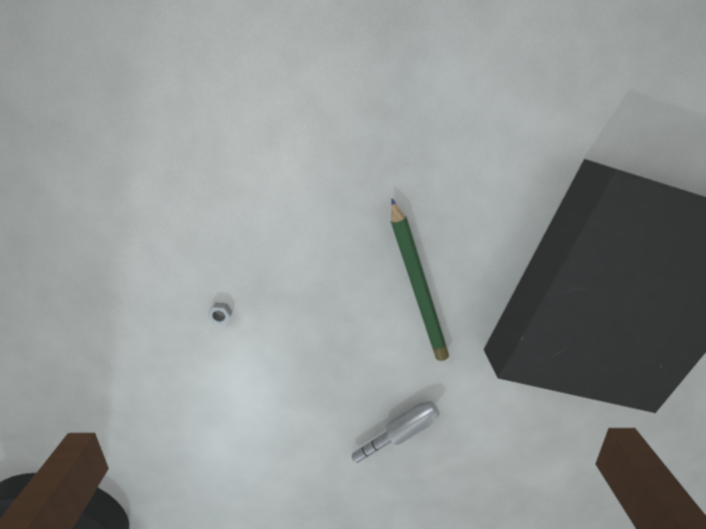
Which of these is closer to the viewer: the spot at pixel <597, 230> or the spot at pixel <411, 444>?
The spot at pixel <597, 230>.
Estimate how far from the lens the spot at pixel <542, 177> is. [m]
Around 0.176 m.
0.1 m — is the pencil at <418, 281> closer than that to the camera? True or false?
False.
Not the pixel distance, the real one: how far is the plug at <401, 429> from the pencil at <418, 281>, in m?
Around 0.092 m.
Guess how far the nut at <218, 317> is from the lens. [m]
Around 0.201 m.
